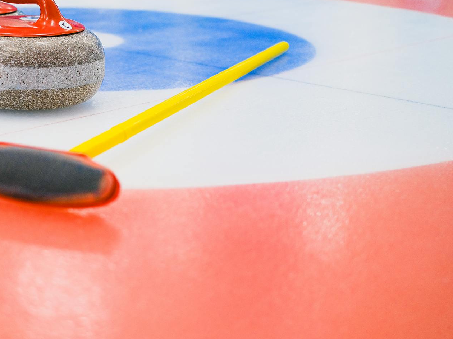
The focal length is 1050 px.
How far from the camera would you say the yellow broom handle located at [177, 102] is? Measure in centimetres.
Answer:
Close to 192.9 centimetres.
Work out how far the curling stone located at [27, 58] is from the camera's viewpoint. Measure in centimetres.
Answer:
That's 194.9 centimetres.
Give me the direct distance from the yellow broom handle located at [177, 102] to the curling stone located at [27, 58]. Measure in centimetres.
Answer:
approx 29.2 centimetres
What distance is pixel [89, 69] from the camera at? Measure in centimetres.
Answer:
201.9 centimetres.
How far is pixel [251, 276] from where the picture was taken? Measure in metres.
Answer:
I'd estimate 1.462 metres.
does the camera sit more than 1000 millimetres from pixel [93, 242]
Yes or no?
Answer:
Yes
